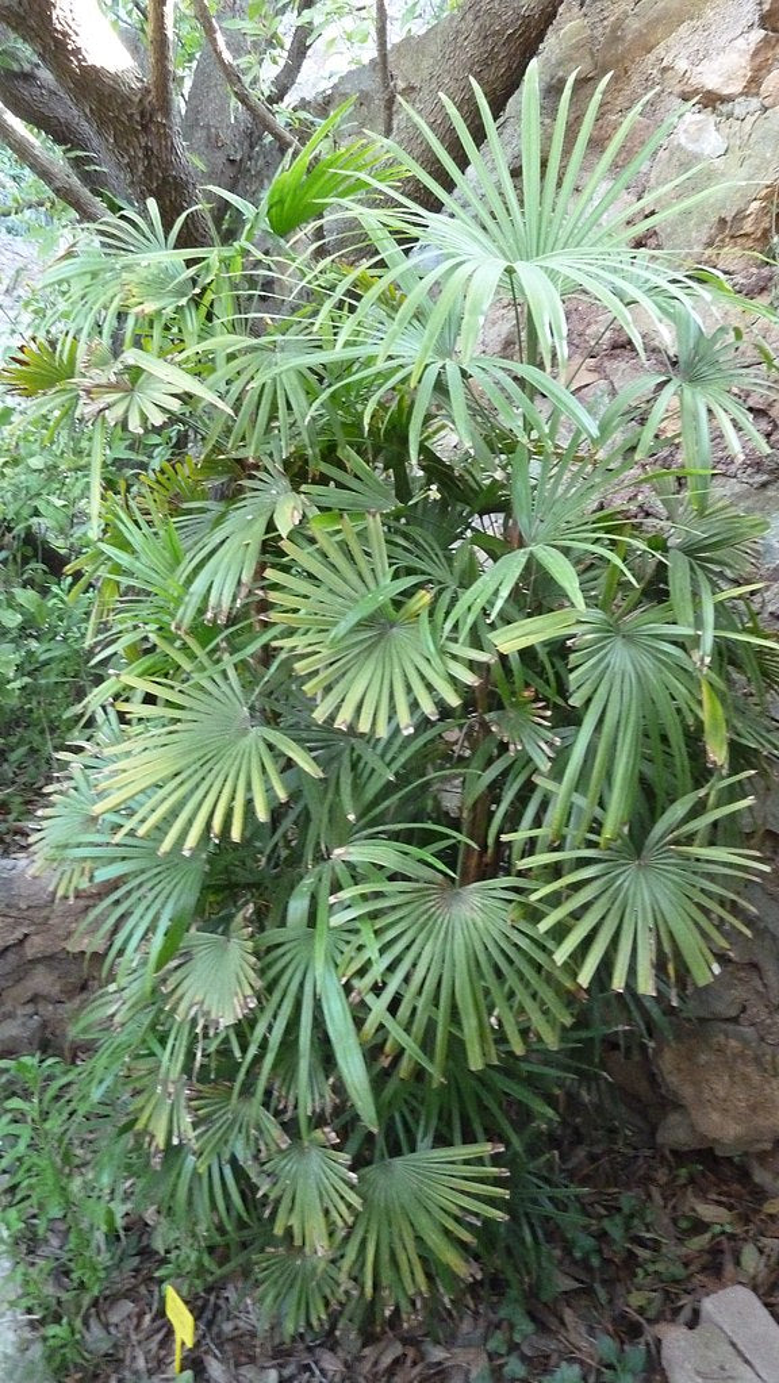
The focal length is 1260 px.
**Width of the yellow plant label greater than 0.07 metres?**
no

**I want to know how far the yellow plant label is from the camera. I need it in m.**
Around 1.82 metres.

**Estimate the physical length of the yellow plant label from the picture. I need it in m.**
About 0.12 metres, I think.

